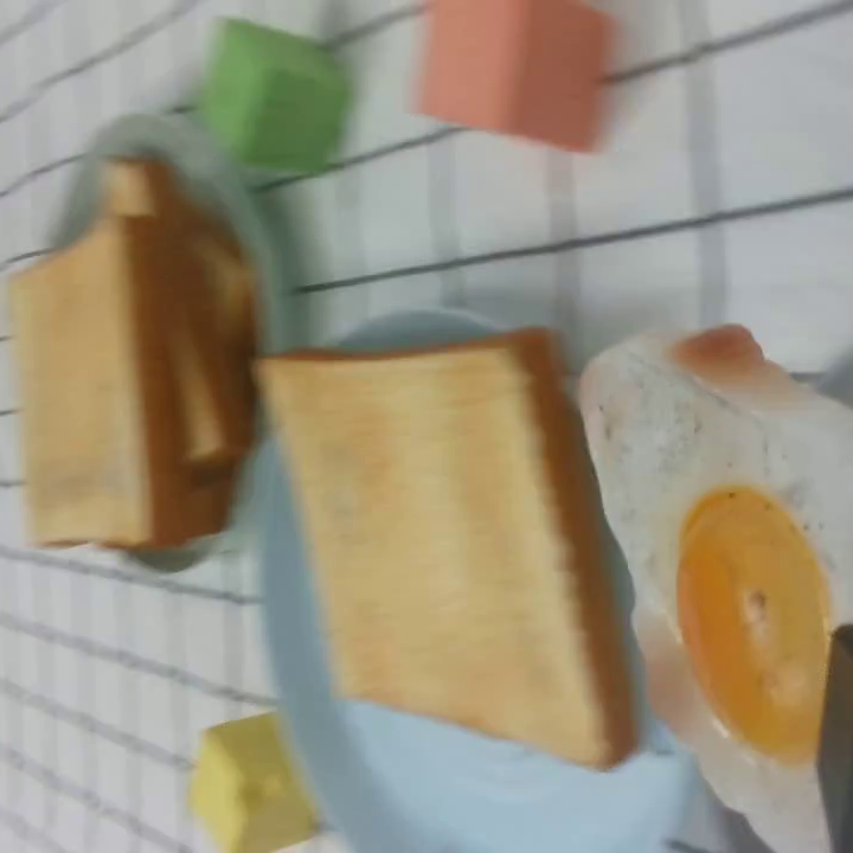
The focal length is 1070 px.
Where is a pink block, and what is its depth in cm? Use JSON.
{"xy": [514, 63], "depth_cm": 25.9}
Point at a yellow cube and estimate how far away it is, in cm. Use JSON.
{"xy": [251, 803], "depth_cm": 37.5}
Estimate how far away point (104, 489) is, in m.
0.390
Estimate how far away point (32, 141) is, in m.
0.540
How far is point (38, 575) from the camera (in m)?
0.574
